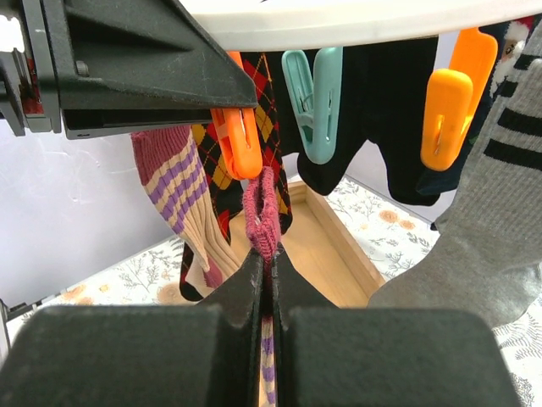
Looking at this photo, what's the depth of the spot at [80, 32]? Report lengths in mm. 107
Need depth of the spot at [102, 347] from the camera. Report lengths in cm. 3.2
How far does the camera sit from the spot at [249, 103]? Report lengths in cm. 14.9
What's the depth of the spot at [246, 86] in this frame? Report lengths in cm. 14.8
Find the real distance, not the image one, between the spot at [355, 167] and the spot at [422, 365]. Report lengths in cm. 79.8
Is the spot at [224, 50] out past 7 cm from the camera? yes
